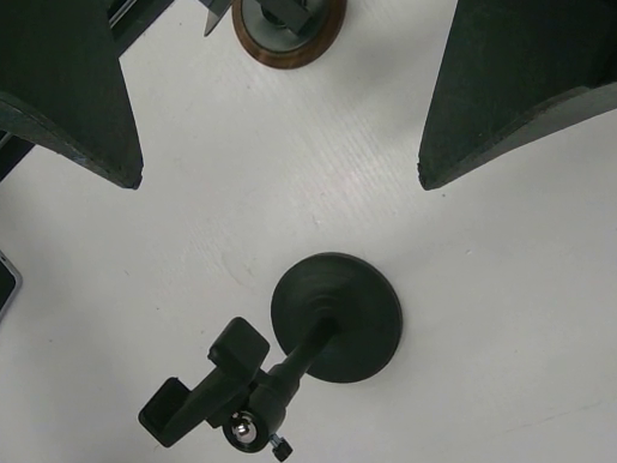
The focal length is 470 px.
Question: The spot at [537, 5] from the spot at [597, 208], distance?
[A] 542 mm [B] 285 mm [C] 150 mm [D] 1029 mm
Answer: [B] 285 mm

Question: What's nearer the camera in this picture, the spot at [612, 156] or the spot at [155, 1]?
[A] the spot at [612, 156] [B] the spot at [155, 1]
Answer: [A] the spot at [612, 156]

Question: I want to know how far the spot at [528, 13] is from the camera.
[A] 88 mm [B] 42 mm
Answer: [A] 88 mm

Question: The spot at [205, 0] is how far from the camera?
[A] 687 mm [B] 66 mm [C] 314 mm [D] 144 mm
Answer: [C] 314 mm

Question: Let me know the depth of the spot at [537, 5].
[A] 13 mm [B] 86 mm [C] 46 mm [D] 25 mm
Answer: [B] 86 mm

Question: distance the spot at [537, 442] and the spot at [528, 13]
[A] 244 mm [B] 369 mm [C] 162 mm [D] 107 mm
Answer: [B] 369 mm

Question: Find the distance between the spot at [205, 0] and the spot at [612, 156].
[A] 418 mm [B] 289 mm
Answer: [B] 289 mm

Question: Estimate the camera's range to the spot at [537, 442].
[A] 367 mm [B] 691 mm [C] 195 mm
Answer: [A] 367 mm

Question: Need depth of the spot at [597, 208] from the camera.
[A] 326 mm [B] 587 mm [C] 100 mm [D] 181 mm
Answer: [A] 326 mm

